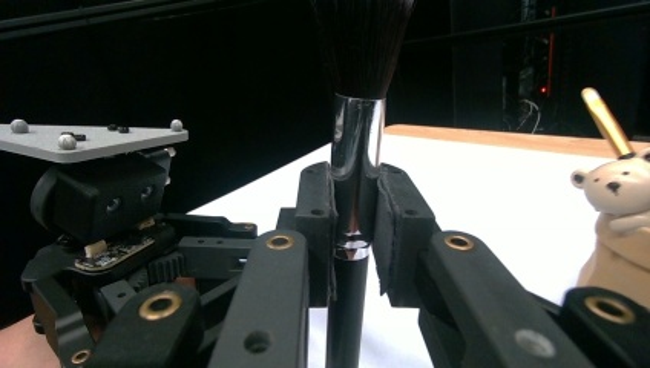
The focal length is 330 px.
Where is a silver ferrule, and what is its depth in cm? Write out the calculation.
Location: (359, 112)
Endpoints: (349, 260), (360, 99)
Size in pixels = sqrt((360 - 349)^2 + (260 - 99)^2) = 161 px
Physical size ≈ 4.3 cm
Distance = focal length * physical size / size in pixels = 330 * 4.3 / 161 = 8.8 cm
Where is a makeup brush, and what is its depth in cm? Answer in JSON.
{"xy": [362, 23], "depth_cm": 7.2}
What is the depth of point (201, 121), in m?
1.095
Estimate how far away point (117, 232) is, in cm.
16.9
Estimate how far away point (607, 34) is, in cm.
122.4
